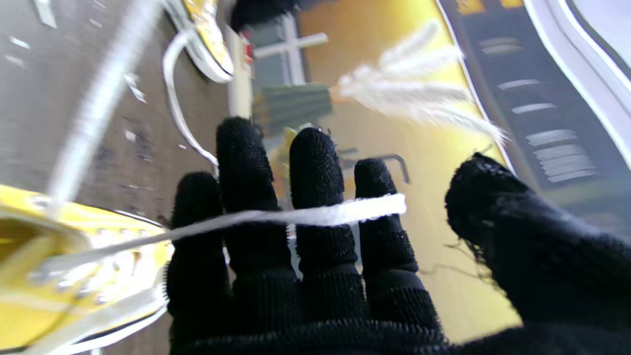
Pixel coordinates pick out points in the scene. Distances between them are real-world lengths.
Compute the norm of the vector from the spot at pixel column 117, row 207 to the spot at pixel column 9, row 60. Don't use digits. One hundred eighteen millimetres.
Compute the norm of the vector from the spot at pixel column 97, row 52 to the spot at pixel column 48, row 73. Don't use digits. Seventy millimetres.
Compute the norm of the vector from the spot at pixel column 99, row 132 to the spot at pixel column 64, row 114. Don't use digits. Thirty-four millimetres.
